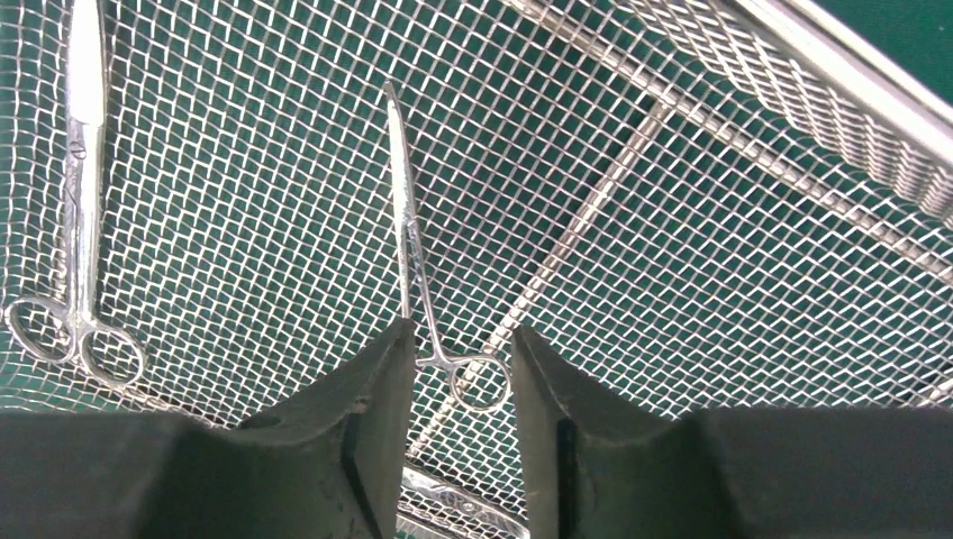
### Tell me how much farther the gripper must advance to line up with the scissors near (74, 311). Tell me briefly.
Something like 1.1 in.

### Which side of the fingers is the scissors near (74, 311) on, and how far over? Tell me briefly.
Roughly 5.9 in to the left for the scissors near (74, 311).

